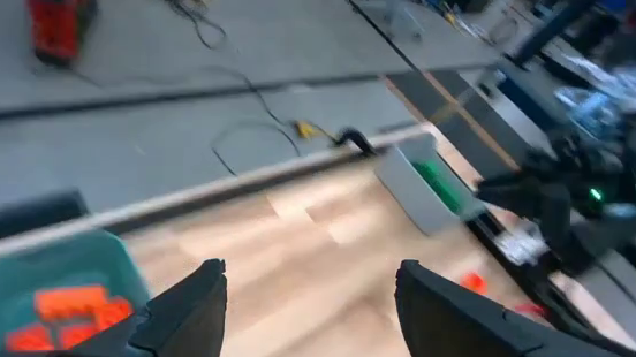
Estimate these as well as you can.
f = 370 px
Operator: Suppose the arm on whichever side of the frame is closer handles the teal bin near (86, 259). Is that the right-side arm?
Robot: no
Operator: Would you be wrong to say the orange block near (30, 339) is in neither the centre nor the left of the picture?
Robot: yes
